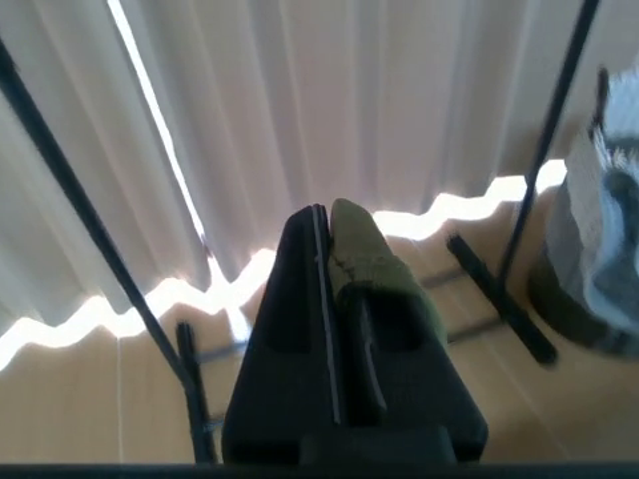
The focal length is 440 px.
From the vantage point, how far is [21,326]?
3.286 feet

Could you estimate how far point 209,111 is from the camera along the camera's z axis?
0.801m

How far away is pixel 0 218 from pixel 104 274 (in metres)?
0.246

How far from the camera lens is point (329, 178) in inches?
39.62

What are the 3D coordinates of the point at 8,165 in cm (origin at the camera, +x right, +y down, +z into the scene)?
(-55.9, -13.3, 73.4)

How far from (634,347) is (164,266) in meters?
1.021

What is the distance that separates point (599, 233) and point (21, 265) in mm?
1077

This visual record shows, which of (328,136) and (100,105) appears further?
(328,136)

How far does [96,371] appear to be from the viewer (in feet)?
3.172

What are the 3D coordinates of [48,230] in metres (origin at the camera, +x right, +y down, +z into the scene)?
(-0.559, -0.018, 0.848)

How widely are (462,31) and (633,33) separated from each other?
43.6cm

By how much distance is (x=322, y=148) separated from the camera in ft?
3.091

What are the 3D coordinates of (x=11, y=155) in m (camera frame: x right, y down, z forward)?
(-0.545, -0.150, 0.721)

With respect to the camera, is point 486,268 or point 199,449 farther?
point 486,268

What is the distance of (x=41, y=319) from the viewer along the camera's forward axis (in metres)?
1.002

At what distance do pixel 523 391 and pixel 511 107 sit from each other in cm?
64.4

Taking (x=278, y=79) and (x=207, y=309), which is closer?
(x=278, y=79)

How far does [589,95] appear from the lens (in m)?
1.079

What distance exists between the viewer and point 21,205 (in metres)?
0.793

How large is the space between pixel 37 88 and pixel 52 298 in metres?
0.524

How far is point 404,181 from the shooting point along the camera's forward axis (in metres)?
1.091
